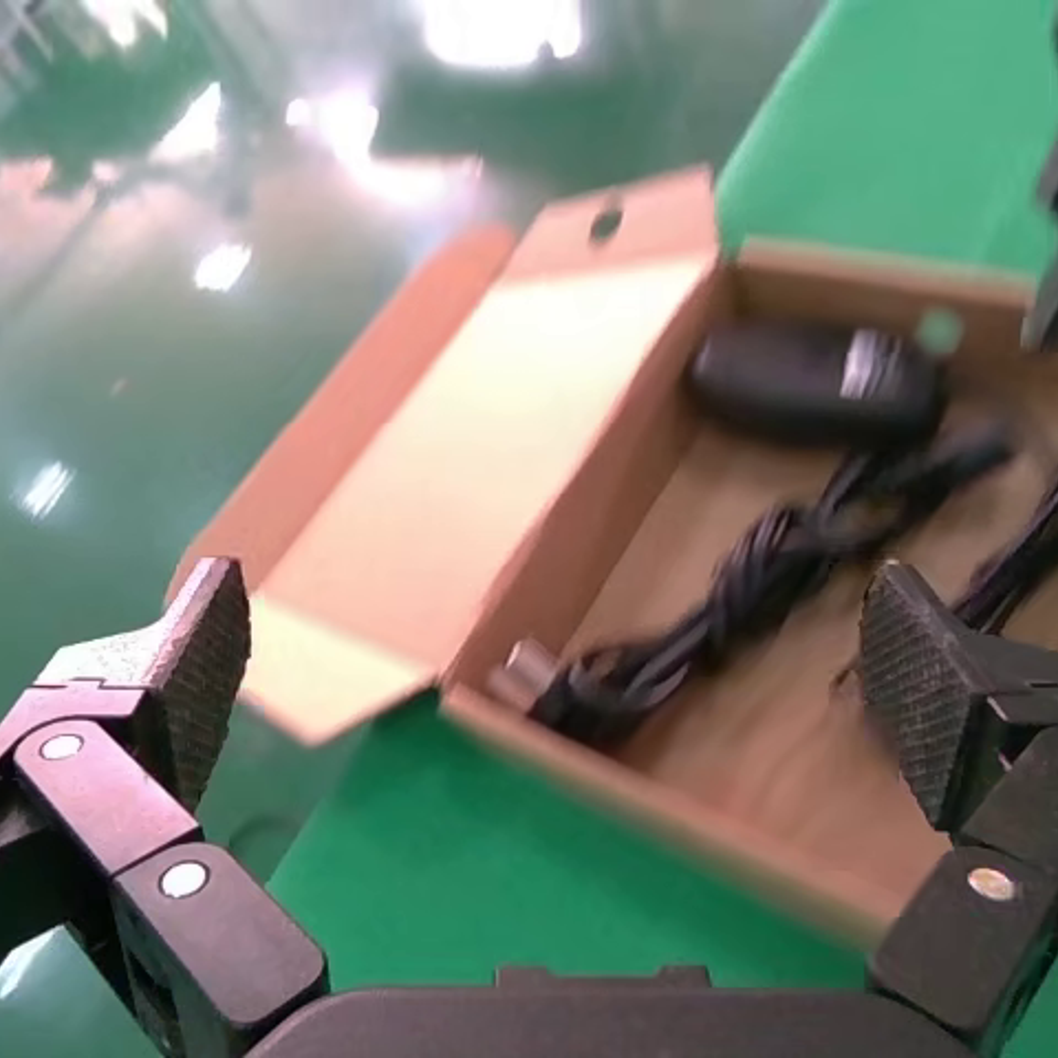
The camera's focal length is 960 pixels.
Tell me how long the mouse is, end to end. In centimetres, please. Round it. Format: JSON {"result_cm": 10}
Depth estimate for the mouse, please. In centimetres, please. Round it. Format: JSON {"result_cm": 39}
